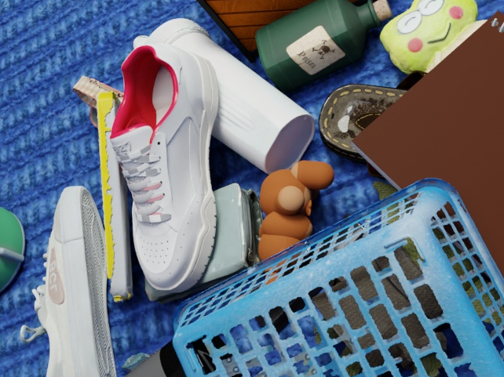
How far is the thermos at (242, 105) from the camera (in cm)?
75.9
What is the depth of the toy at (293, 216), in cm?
67.8
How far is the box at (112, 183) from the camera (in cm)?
75.1
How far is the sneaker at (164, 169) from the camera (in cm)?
68.0
